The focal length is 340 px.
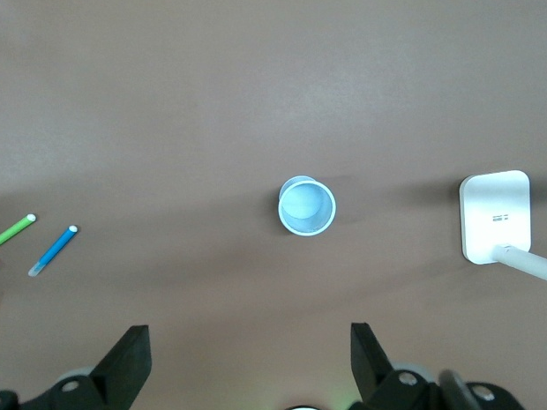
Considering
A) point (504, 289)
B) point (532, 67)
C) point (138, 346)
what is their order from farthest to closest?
point (504, 289)
point (532, 67)
point (138, 346)

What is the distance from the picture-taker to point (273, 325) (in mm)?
677

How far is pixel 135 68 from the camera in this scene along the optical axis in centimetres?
59.6

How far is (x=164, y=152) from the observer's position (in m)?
0.62

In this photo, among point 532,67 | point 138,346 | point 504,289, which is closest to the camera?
point 138,346

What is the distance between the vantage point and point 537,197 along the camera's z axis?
62.8cm

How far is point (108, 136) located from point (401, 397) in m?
0.64

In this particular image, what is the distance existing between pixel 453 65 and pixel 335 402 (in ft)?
2.26

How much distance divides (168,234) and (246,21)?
407 millimetres

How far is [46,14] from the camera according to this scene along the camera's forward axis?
0.58m

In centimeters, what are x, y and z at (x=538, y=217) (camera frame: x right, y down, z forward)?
(49.7, 2.3, 63.4)

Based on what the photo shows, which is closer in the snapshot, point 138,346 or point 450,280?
point 138,346

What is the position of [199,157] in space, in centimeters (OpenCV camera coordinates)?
(-13.4, -8.7, 62.1)

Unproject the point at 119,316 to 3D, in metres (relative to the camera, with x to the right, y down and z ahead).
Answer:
(-0.307, 0.223, 0.676)

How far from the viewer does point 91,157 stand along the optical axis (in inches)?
24.52

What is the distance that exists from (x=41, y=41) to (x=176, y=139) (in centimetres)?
28.7

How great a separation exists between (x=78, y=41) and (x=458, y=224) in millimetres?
760

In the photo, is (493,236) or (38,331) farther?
(38,331)

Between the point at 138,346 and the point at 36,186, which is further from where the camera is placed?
the point at 36,186

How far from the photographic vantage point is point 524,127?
60.8cm

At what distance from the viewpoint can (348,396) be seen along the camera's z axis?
0.70 m

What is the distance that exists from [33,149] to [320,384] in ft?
2.37

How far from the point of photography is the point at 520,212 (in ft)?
2.03
